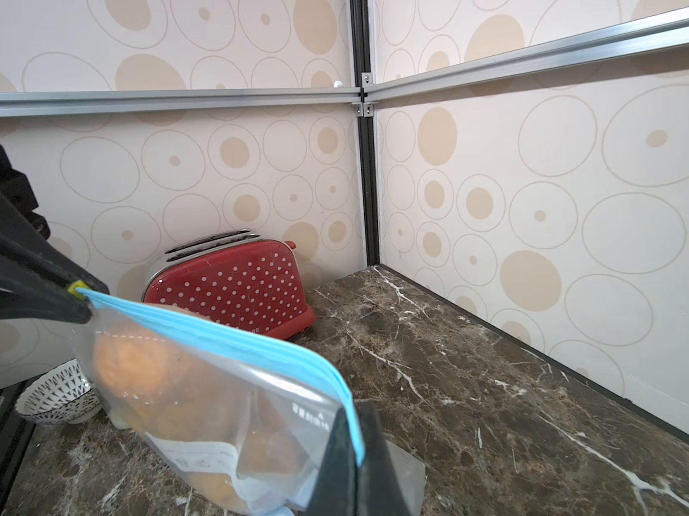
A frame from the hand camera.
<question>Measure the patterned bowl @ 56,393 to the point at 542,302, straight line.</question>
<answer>A straight line from the patterned bowl @ 56,393 to the point at 542,302 would be 32 inches long.</answer>
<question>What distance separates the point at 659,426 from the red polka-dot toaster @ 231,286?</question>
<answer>The segment joining the point at 659,426 and the red polka-dot toaster @ 231,286 has a length of 25 inches.</answer>
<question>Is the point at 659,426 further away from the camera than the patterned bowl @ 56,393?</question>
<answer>no</answer>
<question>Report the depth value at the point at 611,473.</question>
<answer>In this image, the depth of the point at 611,473 is roughly 12 inches.</answer>
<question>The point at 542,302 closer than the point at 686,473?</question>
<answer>no</answer>
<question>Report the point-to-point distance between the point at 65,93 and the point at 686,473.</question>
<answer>Taking depth into account, the point at 65,93 and the point at 686,473 are 37 inches apart.</answer>
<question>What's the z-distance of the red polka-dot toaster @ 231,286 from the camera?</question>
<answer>Relative to the camera, the red polka-dot toaster @ 231,286 sits at a depth of 19 inches.</answer>
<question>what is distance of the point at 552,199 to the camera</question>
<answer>The scene depth at the point at 552,199 is 17 inches.</answer>
